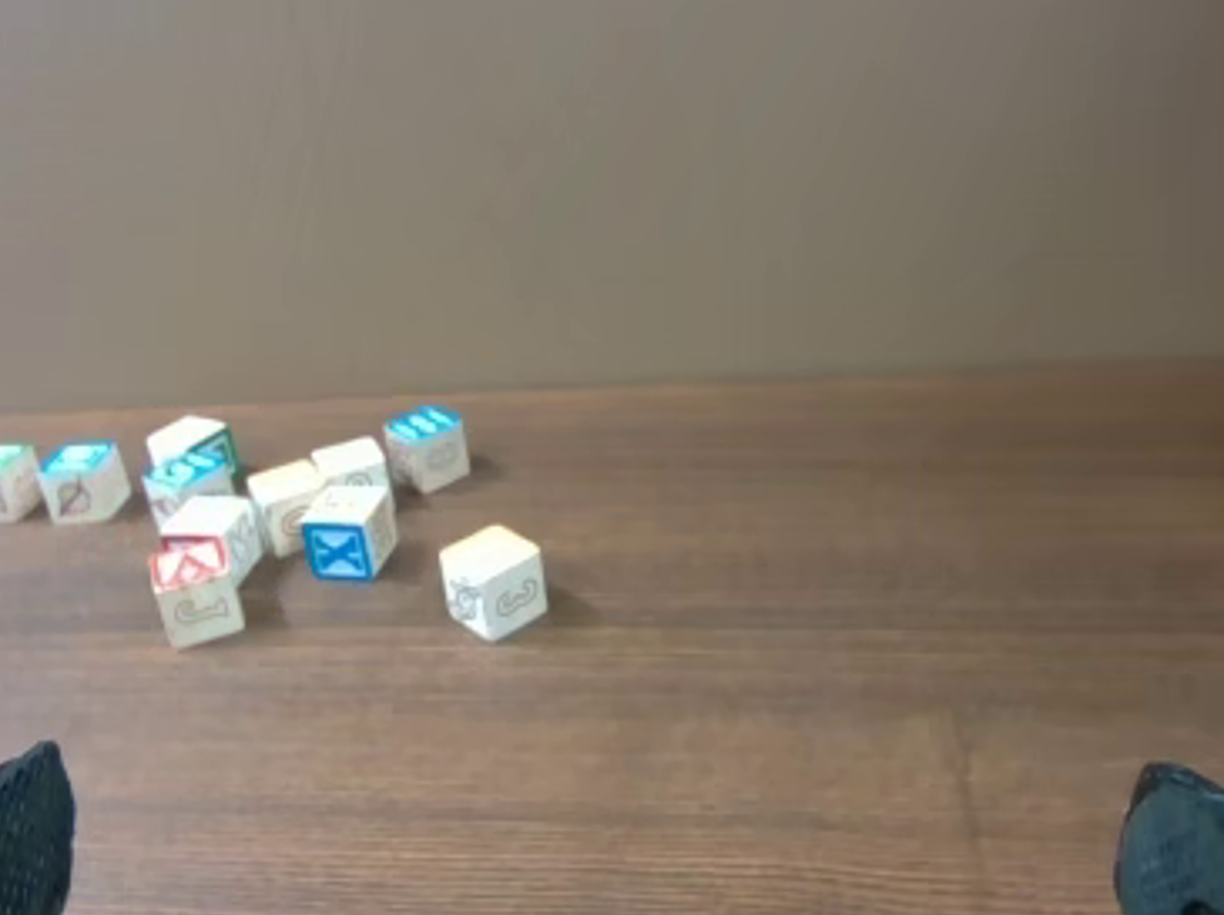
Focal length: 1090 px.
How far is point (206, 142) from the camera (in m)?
0.606
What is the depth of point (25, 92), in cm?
60.3
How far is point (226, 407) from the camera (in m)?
0.661
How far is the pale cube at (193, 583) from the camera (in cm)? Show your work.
Real size ≈ 4.0 cm
Edge pixels: (182, 544), (209, 637)
Size in the image = √((209 - 182)² + (637 - 544)²) = 97 px
Depth = focal length × real size / size in the image = 1090 × 4.0 / 97 = 44.9 cm
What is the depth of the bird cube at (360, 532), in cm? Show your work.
Real size ≈ 4.0 cm
Edge pixels: (303, 532), (397, 532)
Size in the image = 397 - 303 = 94 px
Depth = focal length × real size / size in the image = 1090 × 4.0 / 94 = 46.4 cm
